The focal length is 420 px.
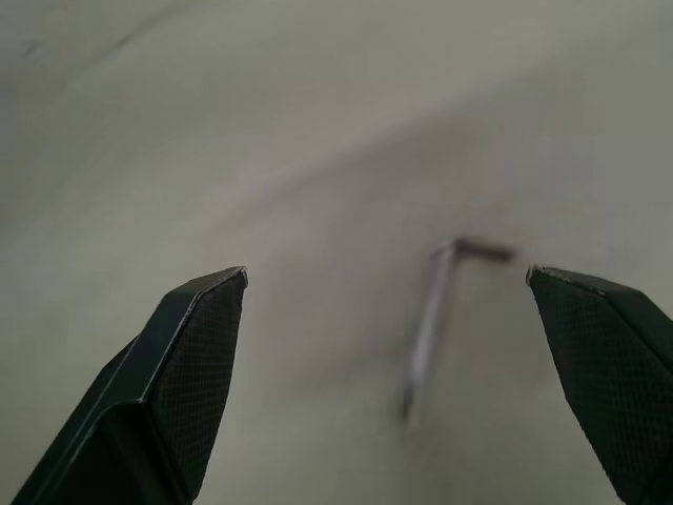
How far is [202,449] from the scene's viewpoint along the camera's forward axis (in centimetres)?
7.1

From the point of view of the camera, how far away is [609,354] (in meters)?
0.07

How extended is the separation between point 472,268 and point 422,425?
0.05 m

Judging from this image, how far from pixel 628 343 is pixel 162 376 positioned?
0.07 m

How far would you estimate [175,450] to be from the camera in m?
0.06

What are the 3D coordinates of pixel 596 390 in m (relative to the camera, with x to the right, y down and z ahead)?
(0.048, 0.025, 0.074)

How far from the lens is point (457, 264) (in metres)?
0.14

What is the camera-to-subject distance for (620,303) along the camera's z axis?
0.232ft

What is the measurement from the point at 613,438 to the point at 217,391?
0.07m

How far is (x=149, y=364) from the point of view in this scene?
2.40 inches

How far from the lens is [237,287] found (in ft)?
0.31

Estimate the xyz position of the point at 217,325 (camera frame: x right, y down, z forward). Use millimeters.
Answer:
(-22, 14, 80)

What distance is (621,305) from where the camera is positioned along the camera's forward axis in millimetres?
71

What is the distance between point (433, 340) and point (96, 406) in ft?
0.32

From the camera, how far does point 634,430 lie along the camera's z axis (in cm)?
6.5

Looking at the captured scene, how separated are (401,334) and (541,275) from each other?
0.05 metres

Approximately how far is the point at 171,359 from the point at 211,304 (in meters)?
0.02

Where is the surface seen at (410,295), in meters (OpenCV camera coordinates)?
(0.026, 0.014, 0.138)
